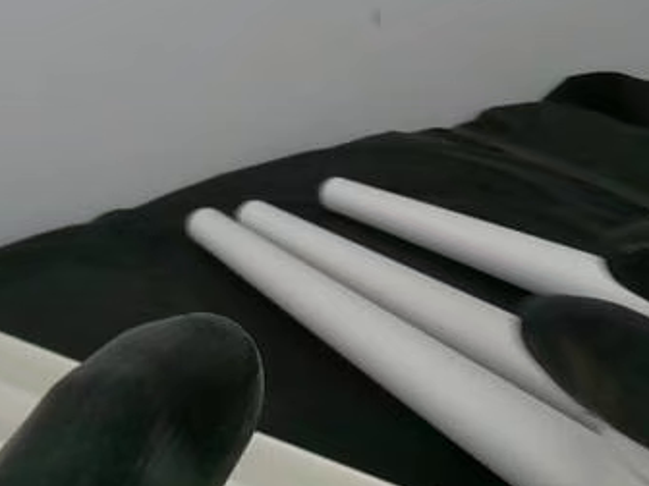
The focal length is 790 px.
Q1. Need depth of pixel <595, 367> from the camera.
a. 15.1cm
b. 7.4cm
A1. a

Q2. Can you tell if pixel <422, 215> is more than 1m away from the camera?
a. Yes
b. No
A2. b

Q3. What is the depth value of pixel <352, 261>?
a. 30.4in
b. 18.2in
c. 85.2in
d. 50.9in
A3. b

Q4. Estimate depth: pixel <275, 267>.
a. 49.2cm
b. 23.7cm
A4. a

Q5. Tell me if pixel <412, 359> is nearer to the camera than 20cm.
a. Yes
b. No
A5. b

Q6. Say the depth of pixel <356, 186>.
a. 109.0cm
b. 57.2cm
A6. b

